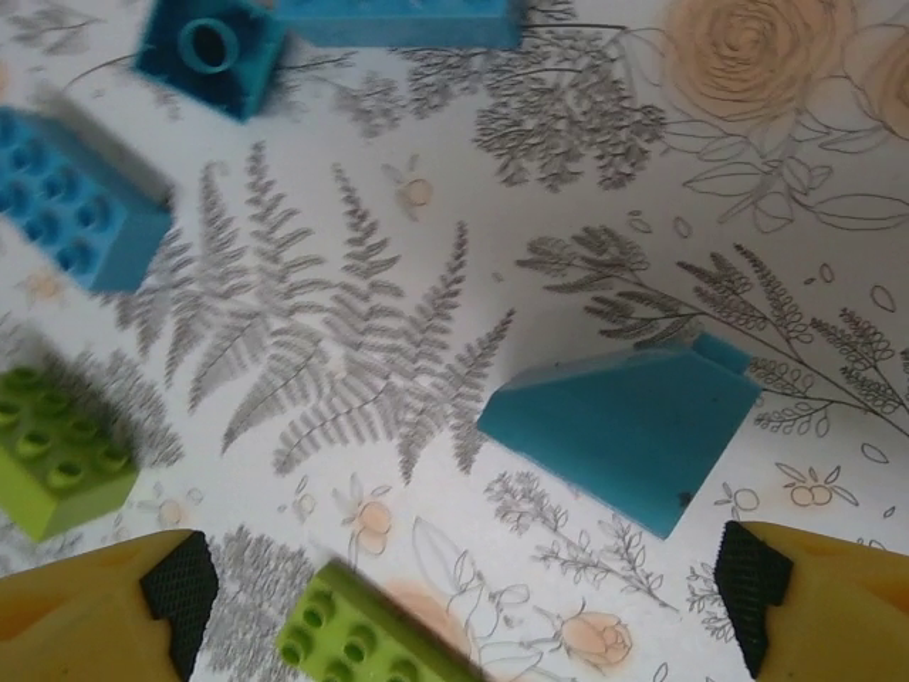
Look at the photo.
Operator: Reading the picture downward from its upper edge, which comes last, the lime green brick at (64, 475) or the blue brick at (74, 206)?
Robot: the lime green brick
Operator: Ranking the objects by how close they appear to the image's bottom edge, closest first, does the lime green brick at (64, 475) rank above the blue sloped lego at (213, 50)?
Robot: yes
Operator: From the camera's viewpoint, should the blue sloped lego at (213, 50) be moved left or right to close the sideways gap to the blue brick at (74, 206)?
Robot: left
Operator: Would sliding the blue sloped lego at (213, 50) rightward in the image start closing the horizontal gap to the lime green brick at (64, 475)?
Robot: no
Operator: Is the gripper's left side, from the camera's view, the side facing the blue brick at (74, 206)?
Robot: yes
Operator: After rotating the image 180 degrees, would the blue sloped lego at (213, 50) be shown lower than the blue brick at (74, 206)?
Robot: yes
